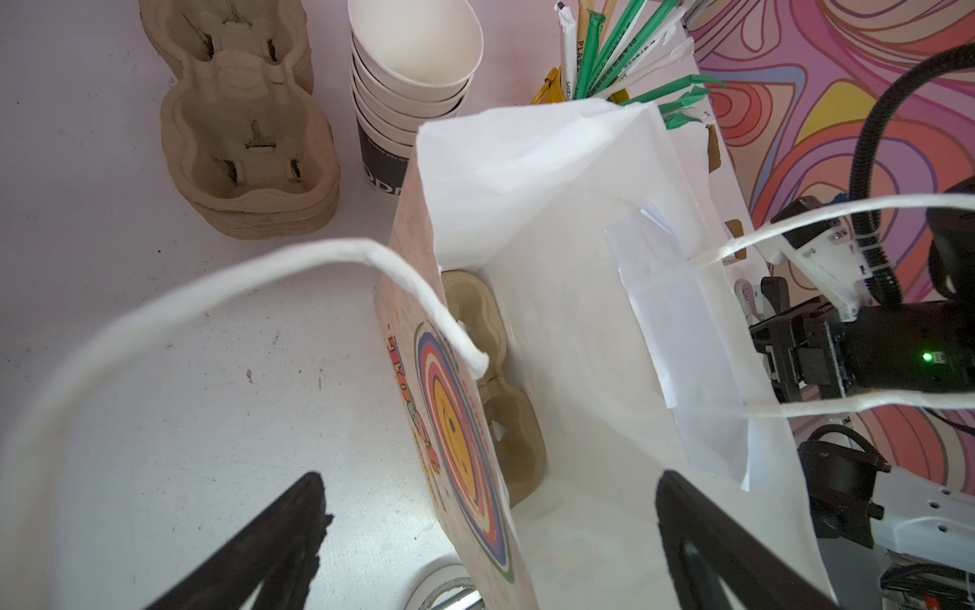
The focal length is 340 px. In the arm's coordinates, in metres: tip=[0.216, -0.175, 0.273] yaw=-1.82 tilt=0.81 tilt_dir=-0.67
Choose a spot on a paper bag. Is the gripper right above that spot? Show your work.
Paper bag: at (526, 181)
Where the gripper would land: (383, 425)
Gap right in the image ≈ 0.041 m
Gap up in the image ≈ 0.129 m
Image right, in the arm's axes = (cos(yaw), sin(yaw)) = (cos(-1.82), sin(-1.82)) = (-0.247, -0.969)
Image up, in the arm's axes = (-sin(yaw), cos(yaw)) = (0.969, -0.247)
Move = gap right * image right + gap up * image up = 0.041 * (-0.247, -0.969) + 0.129 * (0.969, -0.247) = (0.115, -0.072) m
Target = tip + move = (0.216, -0.175) + (0.115, -0.072) = (0.331, -0.247) m
Distance to move = sqrt(0.115^2 + (-0.072)^2) = 0.136 m
Lined up (within 0.02 m)? 0.136 >= 0.02, so no
